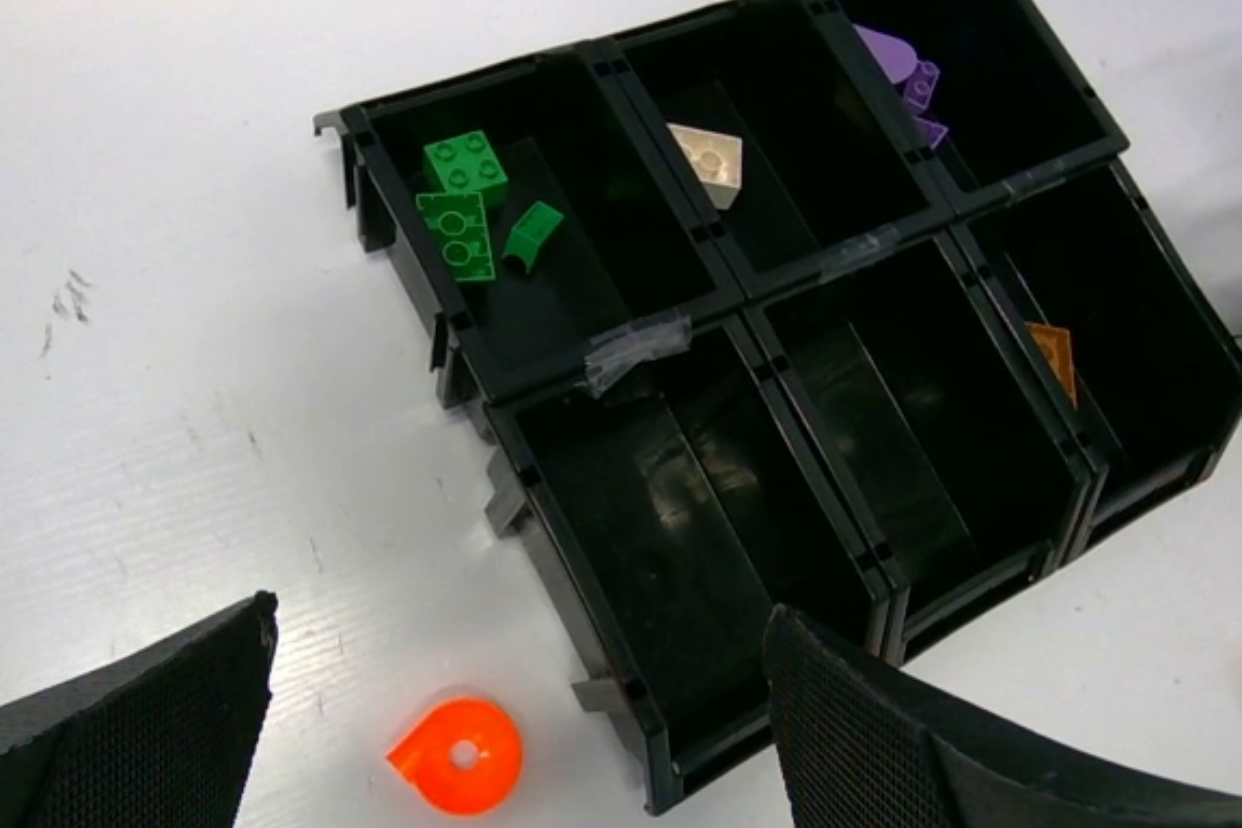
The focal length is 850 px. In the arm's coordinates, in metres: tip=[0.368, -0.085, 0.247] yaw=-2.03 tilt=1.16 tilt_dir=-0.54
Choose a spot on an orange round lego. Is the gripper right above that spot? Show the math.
Orange round lego: pixel (462, 757)
Spot straight below the gripper: (436, 695)
Offset right in the picture ≈ 0.012 m
Offset up in the picture ≈ -0.026 m
Picture right, in the arm's axes = (cos(yaw), sin(yaw)) = (cos(-2.03), sin(-2.03)) = (-0.443, -0.896)
Picture up, in the arm's axes = (-sin(yaw), cos(yaw)) = (0.896, -0.443)
Move = offset right · picture right + offset up · picture up = 0.012 · (-0.443, -0.896) + (-0.026) · (0.896, -0.443) = (-0.029, 0.001) m
Target = tip + move = (0.368, -0.085) + (-0.029, 0.001) = (0.339, -0.084) m
Distance to move = √((-0.029)² + 0.001²) = 0.029 m
Lined up (within 0.02 m)? 0.029 ≥ 0.02, so no
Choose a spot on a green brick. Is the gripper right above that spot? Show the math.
Green brick: pixel (462, 164)
Spot straight below the gripper: (436, 695)
Offset right in the picture ≈ -0.002 m
Offset up in the picture ≈ 0.252 m
Picture right, in the arm's axes = (cos(yaw), sin(yaw)) = (cos(-2.03), sin(-2.03)) = (-0.443, -0.896)
Picture up, in the arm's axes = (-sin(yaw), cos(yaw)) = (0.896, -0.443)
Move = offset right · picture right + offset up · picture up = -0.002 · (-0.443, -0.896) + 0.252 · (0.896, -0.443) = (0.227, -0.110) m
Target = tip + move = (0.368, -0.085) + (0.227, -0.110) = (0.595, -0.195) m
Distance to move = √(0.227² + (-0.110)²) = 0.252 m
Lined up (within 0.02 m)? 0.252 ≥ 0.02, so no
